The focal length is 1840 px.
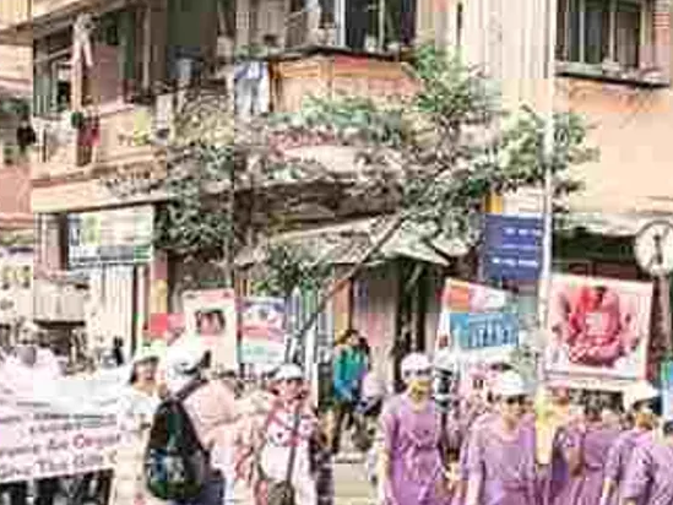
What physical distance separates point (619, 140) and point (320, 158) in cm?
479

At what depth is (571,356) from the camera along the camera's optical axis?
12.2m

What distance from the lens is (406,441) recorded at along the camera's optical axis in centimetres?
1236

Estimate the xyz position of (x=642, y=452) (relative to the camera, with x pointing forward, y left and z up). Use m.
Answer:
(9.48, -1.59, -1.04)

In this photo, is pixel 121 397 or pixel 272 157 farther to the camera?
pixel 272 157

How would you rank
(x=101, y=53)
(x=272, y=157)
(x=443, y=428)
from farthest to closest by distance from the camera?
(x=101, y=53), (x=272, y=157), (x=443, y=428)

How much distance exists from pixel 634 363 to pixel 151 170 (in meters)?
15.0

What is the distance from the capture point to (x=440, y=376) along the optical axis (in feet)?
47.6

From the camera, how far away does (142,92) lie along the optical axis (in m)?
27.2

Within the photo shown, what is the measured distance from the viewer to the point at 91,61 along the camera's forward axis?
29.5 m

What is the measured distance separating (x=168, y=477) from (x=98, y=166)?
1834 centimetres

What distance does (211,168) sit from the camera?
842 inches

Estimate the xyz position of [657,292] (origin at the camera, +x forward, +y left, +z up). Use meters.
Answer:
(24.09, -4.23, -0.52)

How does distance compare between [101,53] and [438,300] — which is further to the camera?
[101,53]

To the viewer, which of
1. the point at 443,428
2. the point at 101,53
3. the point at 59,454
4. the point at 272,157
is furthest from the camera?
the point at 101,53

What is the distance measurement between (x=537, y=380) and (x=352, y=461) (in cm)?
886

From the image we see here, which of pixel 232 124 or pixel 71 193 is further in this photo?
pixel 71 193

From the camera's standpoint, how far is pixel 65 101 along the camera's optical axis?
31079mm

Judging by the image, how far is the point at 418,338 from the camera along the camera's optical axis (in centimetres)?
2473

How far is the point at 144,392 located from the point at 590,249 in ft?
35.1

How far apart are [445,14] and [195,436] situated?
13345 millimetres

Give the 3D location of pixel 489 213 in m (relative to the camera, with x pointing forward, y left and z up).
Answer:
(20.87, -1.74, 0.44)

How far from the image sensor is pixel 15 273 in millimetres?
32617
